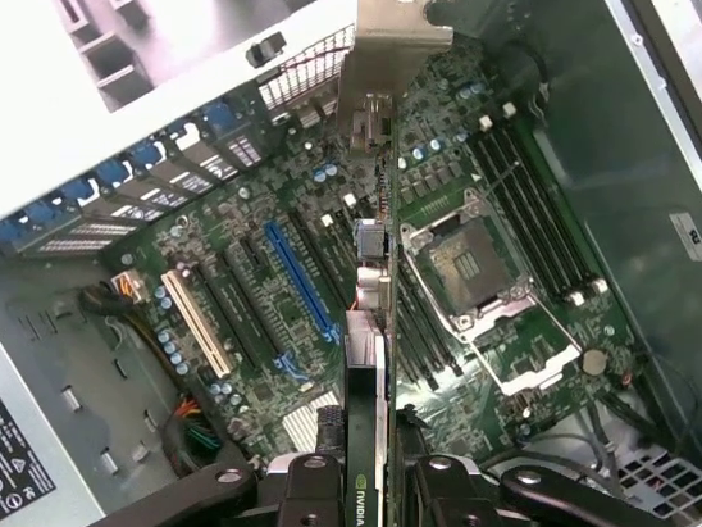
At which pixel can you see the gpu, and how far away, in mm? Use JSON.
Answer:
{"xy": [374, 340], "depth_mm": 139}

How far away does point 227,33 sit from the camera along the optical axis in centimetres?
38.6

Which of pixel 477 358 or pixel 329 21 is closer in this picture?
pixel 329 21

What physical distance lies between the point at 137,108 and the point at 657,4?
243 millimetres

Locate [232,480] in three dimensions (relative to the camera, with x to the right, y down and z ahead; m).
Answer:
(-0.023, 0.042, 0.097)

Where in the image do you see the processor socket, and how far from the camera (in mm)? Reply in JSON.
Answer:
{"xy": [482, 262], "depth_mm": 384}

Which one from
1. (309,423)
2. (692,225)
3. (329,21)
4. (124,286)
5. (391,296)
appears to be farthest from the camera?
(309,423)

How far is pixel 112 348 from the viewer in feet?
1.065

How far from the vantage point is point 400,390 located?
0.386m

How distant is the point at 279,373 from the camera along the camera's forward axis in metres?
0.381

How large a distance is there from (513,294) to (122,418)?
11.09 inches

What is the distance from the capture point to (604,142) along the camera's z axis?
303 mm

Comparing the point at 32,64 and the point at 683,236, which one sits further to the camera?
the point at 32,64

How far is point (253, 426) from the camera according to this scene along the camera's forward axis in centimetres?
38.2

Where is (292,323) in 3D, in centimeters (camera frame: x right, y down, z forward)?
(-4.4, 4.5, 38.1)

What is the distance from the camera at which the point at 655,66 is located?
236mm

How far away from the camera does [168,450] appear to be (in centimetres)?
31.4

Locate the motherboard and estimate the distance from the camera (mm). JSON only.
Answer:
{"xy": [256, 248], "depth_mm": 378}

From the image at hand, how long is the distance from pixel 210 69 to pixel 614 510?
21.9 centimetres
